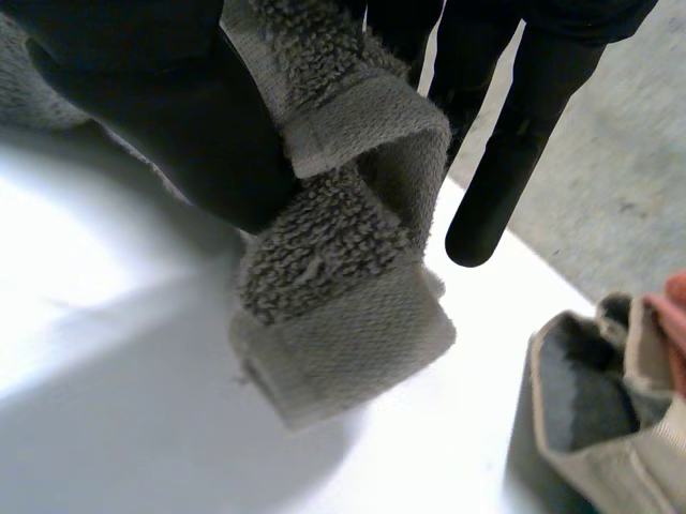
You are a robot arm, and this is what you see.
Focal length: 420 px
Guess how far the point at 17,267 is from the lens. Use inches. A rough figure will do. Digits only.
5
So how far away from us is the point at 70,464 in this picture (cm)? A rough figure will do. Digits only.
10
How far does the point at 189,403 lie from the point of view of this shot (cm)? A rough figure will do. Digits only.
13
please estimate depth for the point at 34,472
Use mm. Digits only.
98
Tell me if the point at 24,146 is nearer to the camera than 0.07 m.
No.
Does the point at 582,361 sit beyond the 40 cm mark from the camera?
No.
